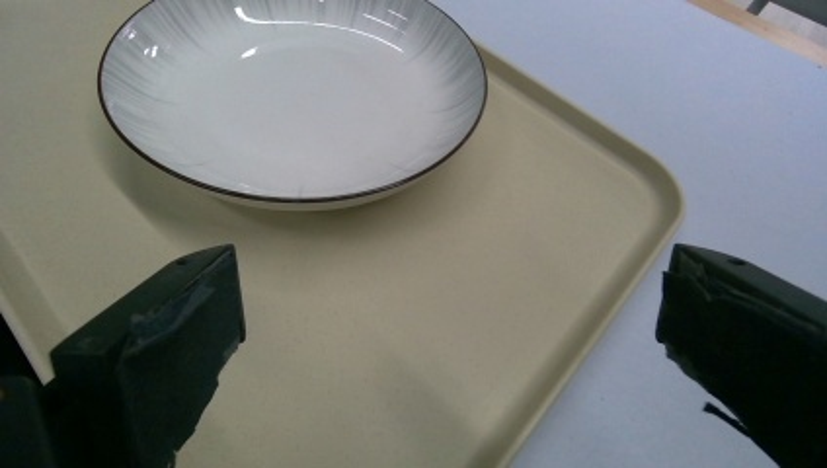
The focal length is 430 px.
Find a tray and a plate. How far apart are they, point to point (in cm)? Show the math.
Tray: pixel (391, 330), depth: about 17.4 cm
Plate: pixel (293, 96), depth: about 24.1 cm
Gap in the image plane: about 13.2 cm
Depth gap = 24.1 - 17.4 = 6.7 cm
Total distance = sqrt(gap in the image plane^2 + depth gap^2) = sqrt(13.2^2 + 6.7^2) = 14.8 cm
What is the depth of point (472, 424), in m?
0.158
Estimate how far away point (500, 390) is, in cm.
16.6
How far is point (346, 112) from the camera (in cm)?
23.9
